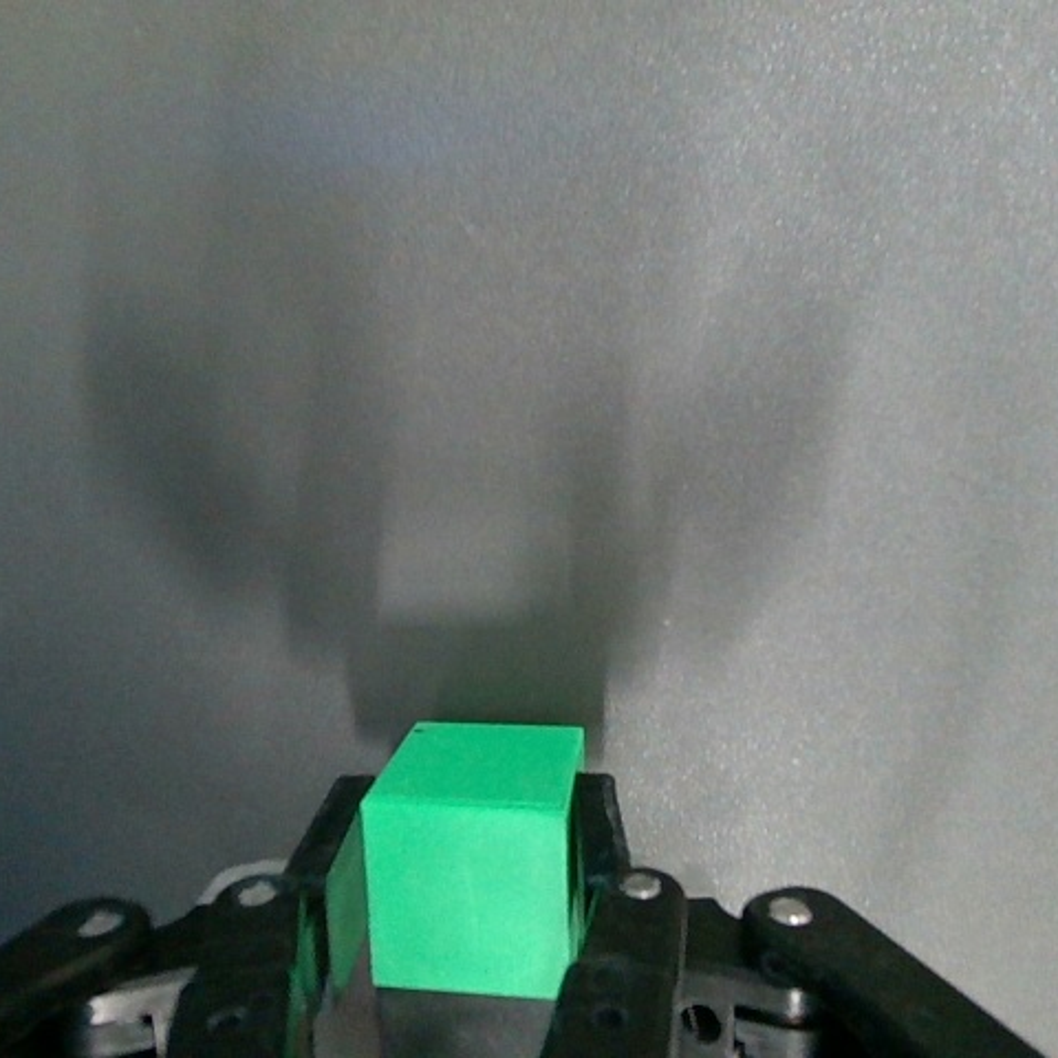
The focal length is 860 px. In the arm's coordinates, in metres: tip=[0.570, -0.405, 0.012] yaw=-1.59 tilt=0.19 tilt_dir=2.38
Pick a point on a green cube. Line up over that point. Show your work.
Green cube: at (474, 858)
Where the gripper would land: (475, 861)
Offset right in the picture ≈ 0.006 m
Offset up in the picture ≈ 0.018 m
Picture right, in the arm's axes = (cos(yaw), sin(yaw)) = (cos(-1.59), sin(-1.59)) = (-0.019, -1.000)
Picture up, in the arm's axes = (-sin(yaw), cos(yaw)) = (1.000, -0.019)
Move = offset right × picture right + offset up × picture up = 0.006 × (-0.019, -1.000) + 0.018 × (1.000, -0.019) = (0.018, -0.006) m
Target = tip + move = (0.570, -0.405) + (0.018, -0.006) = (0.588, -0.411) m
Distance to move = √(0.018² + (-0.006)²) = 0.019 m
Lined up already (within 0.02 m)? 0.019 < 0.02, so yes
